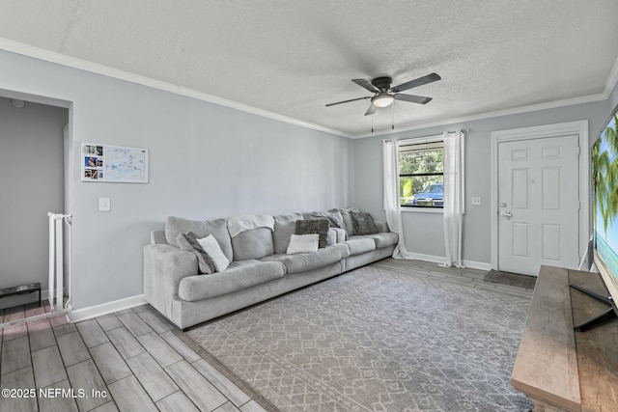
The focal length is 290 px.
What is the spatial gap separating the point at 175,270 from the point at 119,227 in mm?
957

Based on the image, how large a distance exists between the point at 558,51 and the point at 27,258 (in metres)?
6.05

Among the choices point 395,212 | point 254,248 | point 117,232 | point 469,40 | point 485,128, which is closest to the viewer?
point 469,40

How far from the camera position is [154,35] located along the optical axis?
7.66ft

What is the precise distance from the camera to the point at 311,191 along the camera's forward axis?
5.38 metres

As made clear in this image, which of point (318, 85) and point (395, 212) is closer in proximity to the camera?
point (318, 85)

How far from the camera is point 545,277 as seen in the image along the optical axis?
211cm

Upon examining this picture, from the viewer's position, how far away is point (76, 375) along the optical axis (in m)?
1.93

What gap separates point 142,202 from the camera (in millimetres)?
3184

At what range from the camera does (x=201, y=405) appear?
65.8 inches

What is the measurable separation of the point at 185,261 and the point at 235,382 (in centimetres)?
120

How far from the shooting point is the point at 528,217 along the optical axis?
4.20 meters

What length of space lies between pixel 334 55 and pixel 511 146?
3319 mm

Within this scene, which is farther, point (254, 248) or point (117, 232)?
point (254, 248)

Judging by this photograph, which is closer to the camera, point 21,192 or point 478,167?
point 21,192

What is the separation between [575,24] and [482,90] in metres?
1.37

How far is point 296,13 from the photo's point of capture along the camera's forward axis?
205cm

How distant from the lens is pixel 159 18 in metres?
2.12

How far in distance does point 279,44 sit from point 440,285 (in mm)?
3446

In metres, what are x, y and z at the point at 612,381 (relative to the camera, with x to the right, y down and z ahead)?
(0.98, 0.56, 0.92)

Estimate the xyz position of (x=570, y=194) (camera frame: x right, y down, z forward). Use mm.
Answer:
(3519, -156, 3871)

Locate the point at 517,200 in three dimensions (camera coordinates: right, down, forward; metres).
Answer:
(3.11, -0.09, 4.30)

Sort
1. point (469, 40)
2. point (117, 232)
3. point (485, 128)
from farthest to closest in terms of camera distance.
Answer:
point (485, 128), point (117, 232), point (469, 40)
